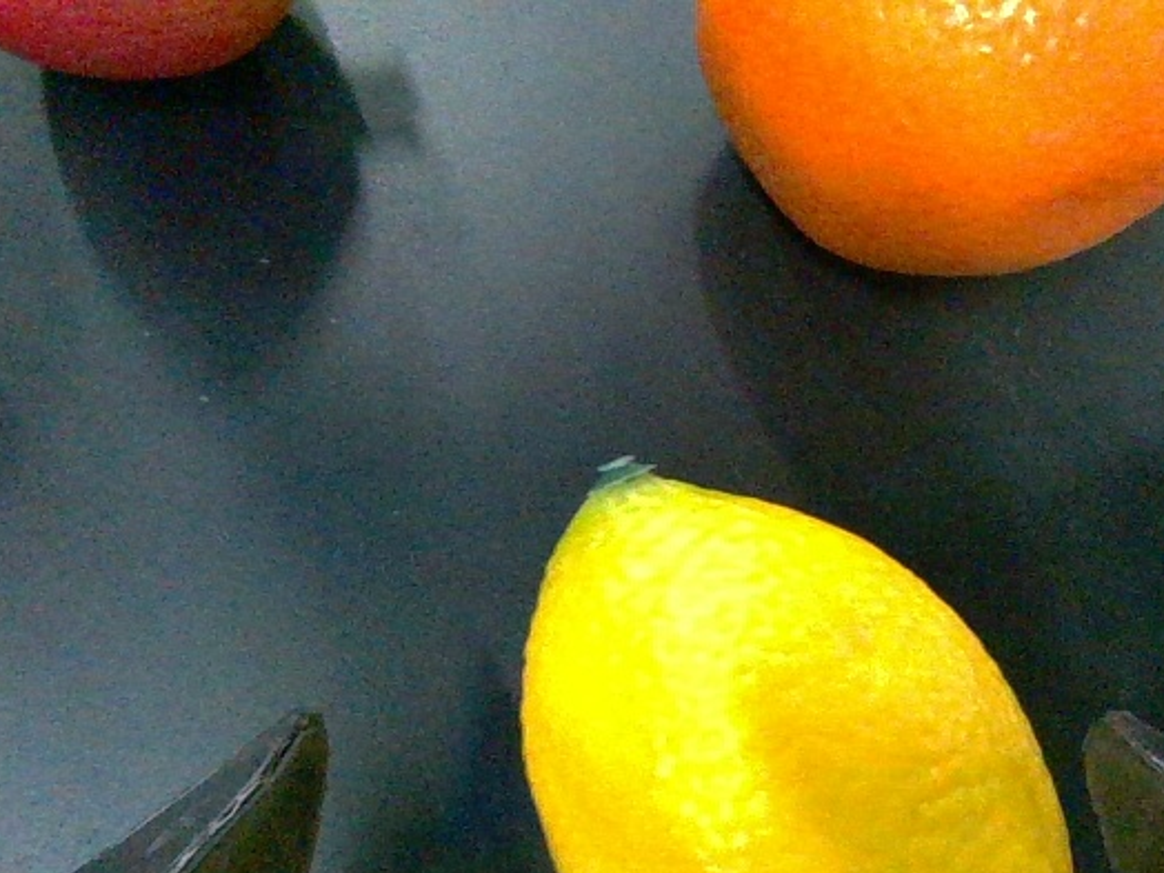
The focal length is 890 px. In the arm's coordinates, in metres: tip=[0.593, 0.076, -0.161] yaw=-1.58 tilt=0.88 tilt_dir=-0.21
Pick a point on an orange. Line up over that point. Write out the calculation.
Orange: at (982, 112)
Spot straight below the gripper: (696, 742)
Error right in the picture ≈ 0.036 m
Error up in the picture ≈ 0.084 m
Picture right, in the arm's axes = (cos(yaw), sin(yaw)) = (cos(-1.58), sin(-1.58)) = (-0.009, -1.000)
Picture up, in the arm's axes = (-sin(yaw), cos(yaw)) = (1.000, -0.009)
Move = error right × picture right + error up × picture up = 0.036 × (-0.009, -1.000) + 0.084 × (1.000, -0.009) = (0.084, -0.037) m
New position = tip + move = (0.593, 0.076) + (0.084, -0.037) = (0.677, 0.039) m
Distance to move = √(0.084² + (-0.037)²) = 0.092 m
Already lined up (within 0.02 m)? 0.092 ≥ 0.02, so no
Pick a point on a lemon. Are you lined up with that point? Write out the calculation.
Lemon: at (791, 778)
Spot straight below the gripper: (696, 742)
Error right in the picture ≈ 0.006 m
Error up in the picture ≈ -0.005 m
Picture right, in the arm's axes = (cos(yaw), sin(yaw)) = (cos(-1.58), sin(-1.58)) = (-0.009, -1.000)
Picture up, in the arm's axes = (-sin(yaw), cos(yaw)) = (1.000, -0.009)
Move = error right × picture right + error up × picture up = 0.006 × (-0.009, -1.000) + (-0.005) × (1.000, -0.009) = (-0.005, -0.006) m
New position = tip + move = (0.593, 0.076) + (-0.005, -0.006) = (0.588, 0.070) m
Distance to move = √((-0.005)² + (-0.006)²) = 0.008 m
Lined up (within 0.02 m)? 0.008 < 0.02, so yes
